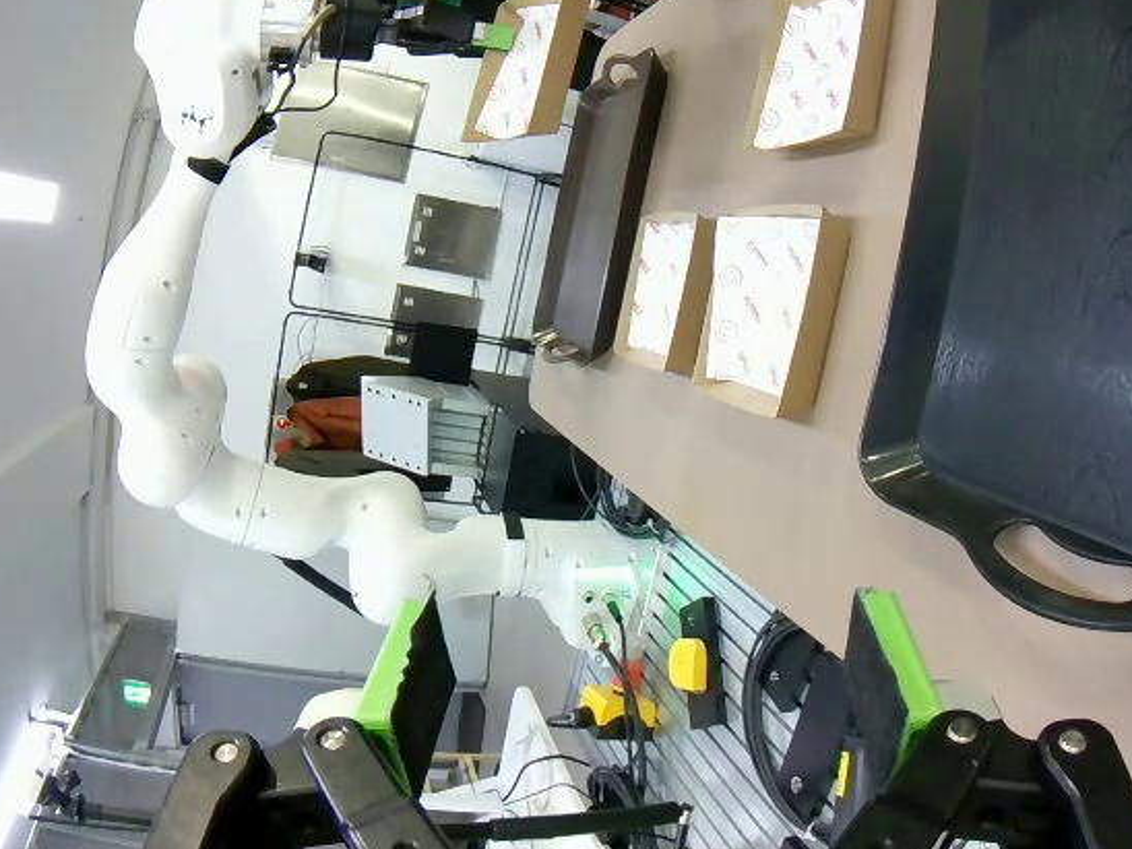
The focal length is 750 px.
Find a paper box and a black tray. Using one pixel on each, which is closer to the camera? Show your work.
Paper box: pixel (525, 81), depth ≈ 57.8 cm
Black tray: pixel (567, 319), depth ≈ 101.8 cm
Depths: 57.8 < 101.8
Closer to the camera: paper box
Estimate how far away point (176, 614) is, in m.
3.88
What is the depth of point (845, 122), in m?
0.46
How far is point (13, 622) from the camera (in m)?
2.40
